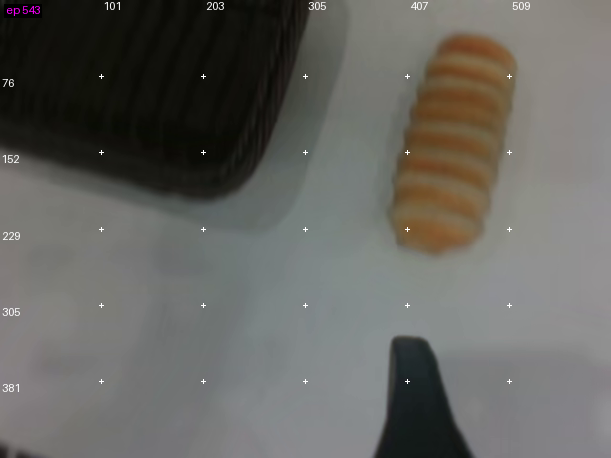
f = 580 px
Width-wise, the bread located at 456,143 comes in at 63 millimetres.
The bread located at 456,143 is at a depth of 370 millimetres.
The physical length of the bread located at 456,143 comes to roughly 149 millimetres.
